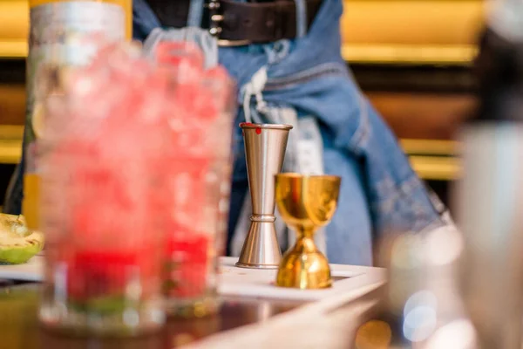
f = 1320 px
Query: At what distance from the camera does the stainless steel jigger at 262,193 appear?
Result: Estimated at 107.6 cm.
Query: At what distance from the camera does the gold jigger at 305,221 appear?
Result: Estimated at 93.4 cm.
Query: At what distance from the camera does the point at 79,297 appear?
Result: Estimated at 77.8 cm.
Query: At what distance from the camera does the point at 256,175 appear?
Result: Estimated at 107.5 cm.
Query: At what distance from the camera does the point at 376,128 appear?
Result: Estimated at 160.1 cm.
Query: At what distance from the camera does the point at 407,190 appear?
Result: Estimated at 156.9 cm.
